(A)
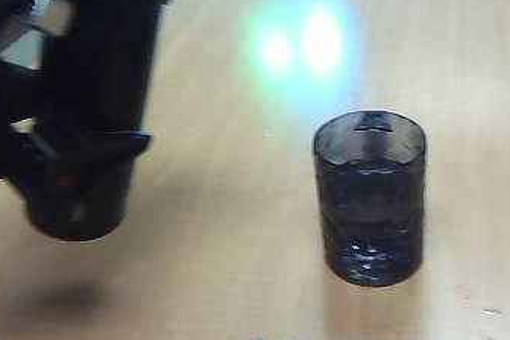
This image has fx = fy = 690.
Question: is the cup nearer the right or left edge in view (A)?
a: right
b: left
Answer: a

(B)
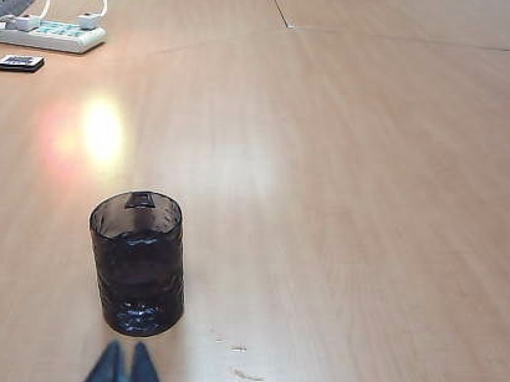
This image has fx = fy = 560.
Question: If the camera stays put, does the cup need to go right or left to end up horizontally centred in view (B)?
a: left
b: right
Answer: b

